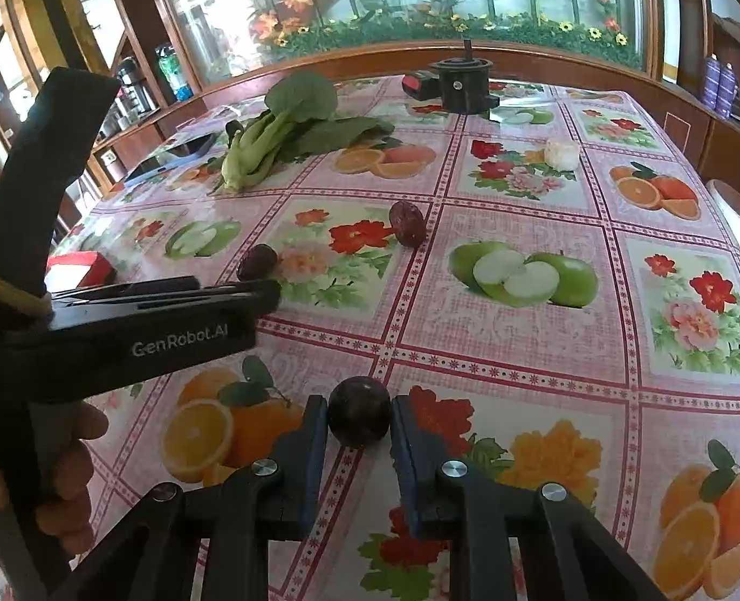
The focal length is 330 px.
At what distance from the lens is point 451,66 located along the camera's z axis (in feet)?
0.929

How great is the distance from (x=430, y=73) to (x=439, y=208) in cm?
28.3

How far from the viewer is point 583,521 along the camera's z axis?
50mm

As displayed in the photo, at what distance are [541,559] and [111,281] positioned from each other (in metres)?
0.349

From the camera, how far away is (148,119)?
1.133 m

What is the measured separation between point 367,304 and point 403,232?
1.84 inches

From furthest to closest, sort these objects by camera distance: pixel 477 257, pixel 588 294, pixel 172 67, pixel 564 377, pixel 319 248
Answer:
pixel 172 67, pixel 319 248, pixel 477 257, pixel 588 294, pixel 564 377

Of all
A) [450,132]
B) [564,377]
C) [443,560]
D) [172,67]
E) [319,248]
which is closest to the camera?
[443,560]

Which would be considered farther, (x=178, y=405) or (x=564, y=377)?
(x=178, y=405)

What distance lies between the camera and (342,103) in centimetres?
39.4

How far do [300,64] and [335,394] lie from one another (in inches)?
49.14

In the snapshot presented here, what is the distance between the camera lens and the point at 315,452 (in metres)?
0.086

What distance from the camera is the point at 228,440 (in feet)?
0.445

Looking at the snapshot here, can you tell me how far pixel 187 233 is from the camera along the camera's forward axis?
25.7cm

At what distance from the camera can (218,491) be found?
0.212 feet

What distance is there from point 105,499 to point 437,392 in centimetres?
19.3

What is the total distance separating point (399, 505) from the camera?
10.8 cm

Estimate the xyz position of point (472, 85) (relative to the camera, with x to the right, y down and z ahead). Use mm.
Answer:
(112, -233, 291)

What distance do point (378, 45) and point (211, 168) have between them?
92.6 centimetres

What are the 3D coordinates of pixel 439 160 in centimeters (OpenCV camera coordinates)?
(5.8, -11.6, 25.4)

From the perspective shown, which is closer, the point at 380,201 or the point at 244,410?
the point at 244,410

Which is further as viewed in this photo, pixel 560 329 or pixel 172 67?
pixel 172 67

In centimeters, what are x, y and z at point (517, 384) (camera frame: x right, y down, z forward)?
(6.4, 3.5, 12.9)
